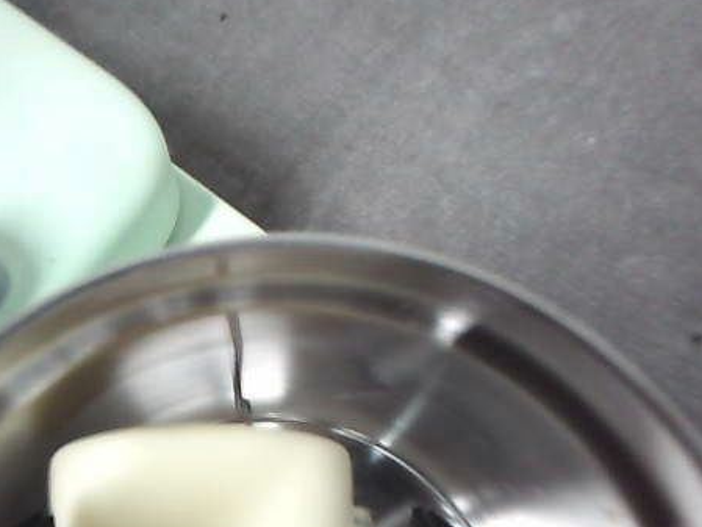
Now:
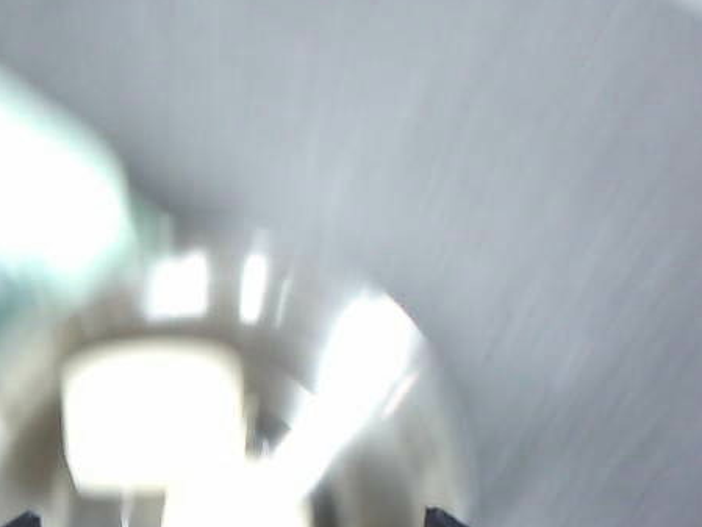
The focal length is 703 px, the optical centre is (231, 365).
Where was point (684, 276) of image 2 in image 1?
out of view
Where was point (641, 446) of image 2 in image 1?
out of view
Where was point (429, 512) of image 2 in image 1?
on the gripper
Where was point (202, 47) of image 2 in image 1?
out of view
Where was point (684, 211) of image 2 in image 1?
out of view
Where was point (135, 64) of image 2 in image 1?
out of view
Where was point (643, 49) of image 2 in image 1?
out of view
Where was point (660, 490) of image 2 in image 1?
out of view
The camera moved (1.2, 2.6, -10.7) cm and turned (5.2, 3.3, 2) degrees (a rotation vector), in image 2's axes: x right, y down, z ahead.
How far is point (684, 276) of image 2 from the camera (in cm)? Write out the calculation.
In image 1: out of view, so can't triangulate
Estimated depth ~ 39.2 cm
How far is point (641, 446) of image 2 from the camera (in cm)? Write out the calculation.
In image 1: out of view, so can't triangulate
Estimated depth ~ 36.1 cm
